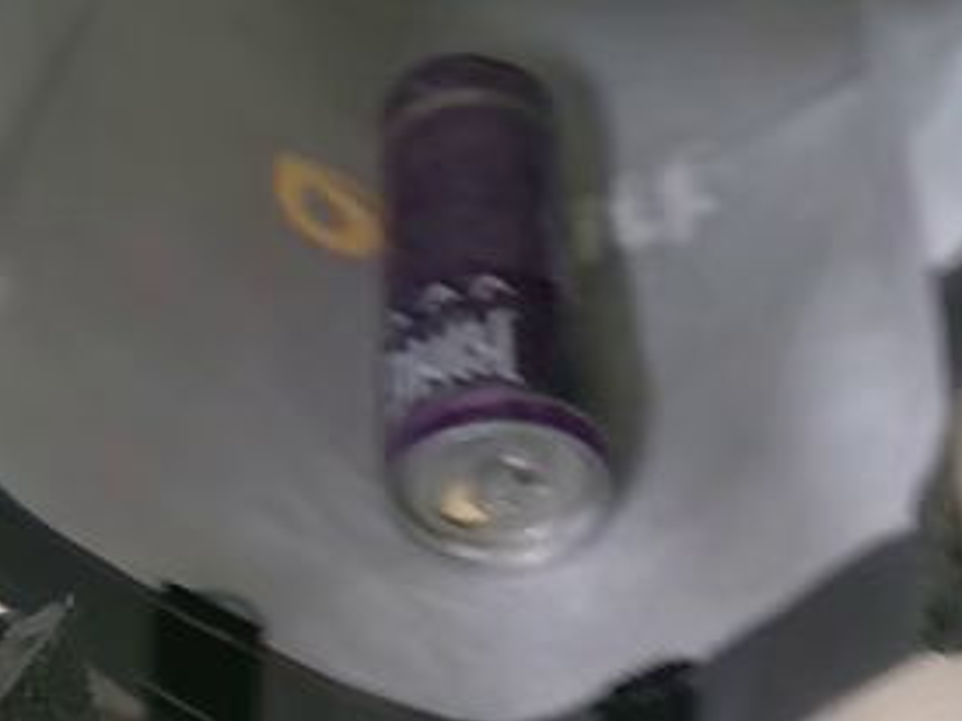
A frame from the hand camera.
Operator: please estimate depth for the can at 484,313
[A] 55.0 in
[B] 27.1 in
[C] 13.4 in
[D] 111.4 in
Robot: [C]
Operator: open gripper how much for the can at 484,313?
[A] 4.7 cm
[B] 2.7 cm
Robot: [A]
